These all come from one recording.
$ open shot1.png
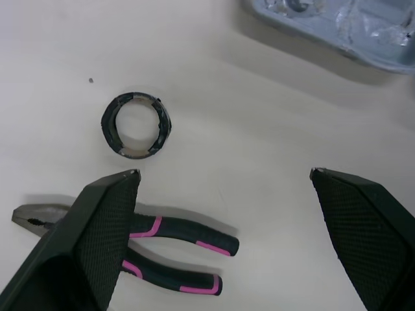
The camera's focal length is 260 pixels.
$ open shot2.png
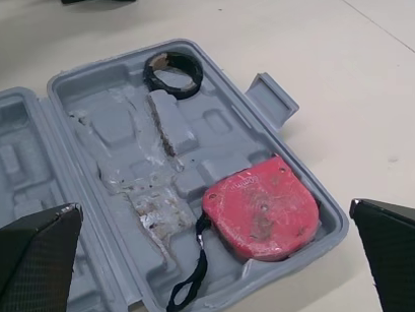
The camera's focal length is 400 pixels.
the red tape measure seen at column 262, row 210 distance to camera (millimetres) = 225
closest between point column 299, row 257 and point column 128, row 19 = point column 299, row 257
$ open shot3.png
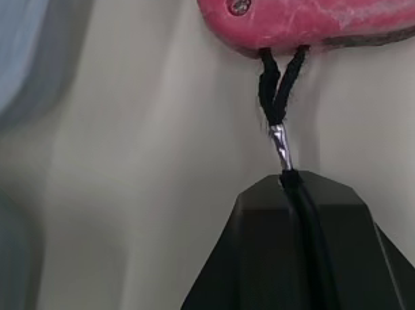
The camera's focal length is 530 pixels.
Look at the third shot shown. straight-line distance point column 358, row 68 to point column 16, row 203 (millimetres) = 73
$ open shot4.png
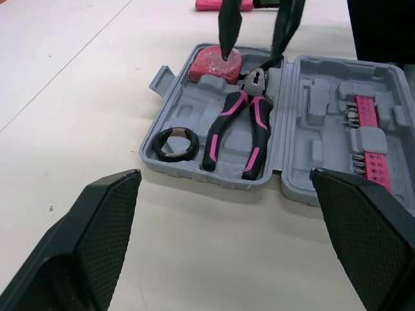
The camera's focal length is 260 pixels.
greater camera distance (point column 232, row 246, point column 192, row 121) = point column 192, row 121
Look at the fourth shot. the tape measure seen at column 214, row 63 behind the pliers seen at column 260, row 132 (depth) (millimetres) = 67
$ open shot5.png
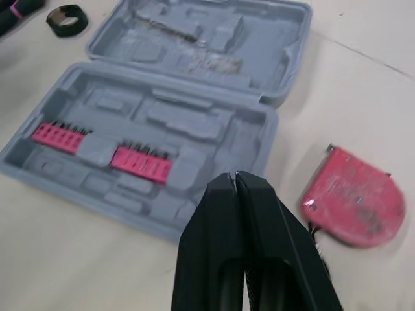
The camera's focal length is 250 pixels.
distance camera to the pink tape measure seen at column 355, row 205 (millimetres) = 168
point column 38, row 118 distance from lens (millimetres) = 219
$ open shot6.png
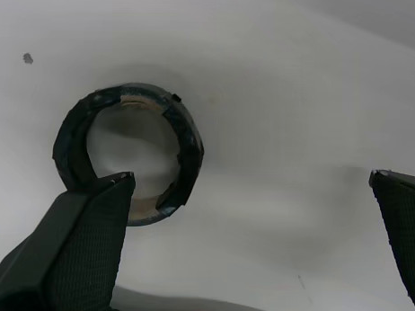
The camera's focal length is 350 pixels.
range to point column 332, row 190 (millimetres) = 117
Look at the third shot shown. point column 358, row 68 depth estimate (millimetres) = 99
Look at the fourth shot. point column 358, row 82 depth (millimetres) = 298
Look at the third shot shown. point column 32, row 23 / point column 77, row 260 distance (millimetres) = 46
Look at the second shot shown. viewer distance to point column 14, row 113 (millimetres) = 273
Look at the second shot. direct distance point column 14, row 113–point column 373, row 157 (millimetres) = 253
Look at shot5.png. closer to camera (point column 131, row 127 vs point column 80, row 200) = point column 80, row 200
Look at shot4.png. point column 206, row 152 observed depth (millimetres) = 225
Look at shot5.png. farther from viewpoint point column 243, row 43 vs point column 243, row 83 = point column 243, row 43
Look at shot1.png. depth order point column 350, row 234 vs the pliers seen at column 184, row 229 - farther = pliers seen at column 184, row 229
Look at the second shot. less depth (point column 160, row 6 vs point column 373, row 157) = point column 373, row 157
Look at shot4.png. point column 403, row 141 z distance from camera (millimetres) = 233
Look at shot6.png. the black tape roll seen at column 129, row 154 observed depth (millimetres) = 118
